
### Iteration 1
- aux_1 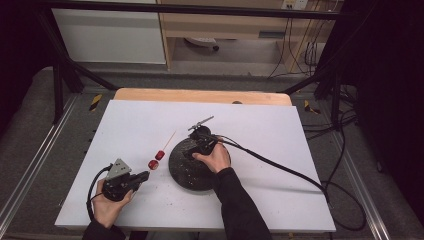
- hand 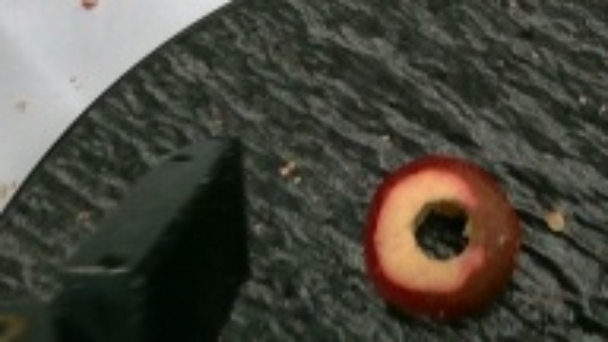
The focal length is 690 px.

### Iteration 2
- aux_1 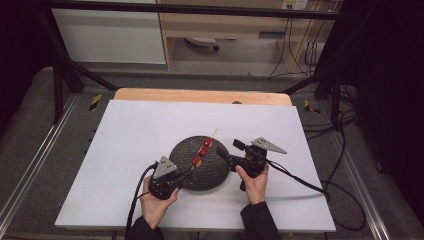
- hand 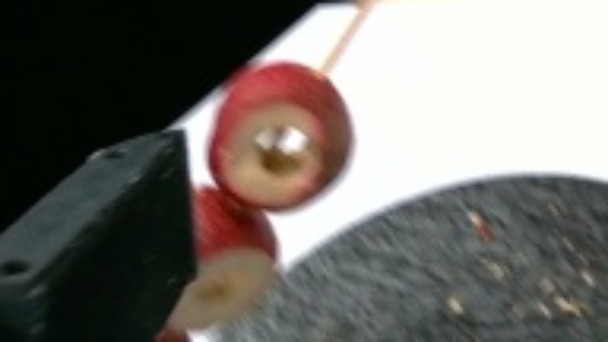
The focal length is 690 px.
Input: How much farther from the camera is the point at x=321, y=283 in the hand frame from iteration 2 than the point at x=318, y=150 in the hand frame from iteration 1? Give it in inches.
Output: 5.6 inches
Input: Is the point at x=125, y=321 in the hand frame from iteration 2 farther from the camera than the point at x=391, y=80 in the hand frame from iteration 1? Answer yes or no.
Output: No
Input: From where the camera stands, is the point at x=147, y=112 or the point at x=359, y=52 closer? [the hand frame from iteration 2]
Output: The point at x=359, y=52
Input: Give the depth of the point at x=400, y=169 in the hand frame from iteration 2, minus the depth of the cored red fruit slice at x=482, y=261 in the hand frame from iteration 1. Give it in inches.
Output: 9.5 inches
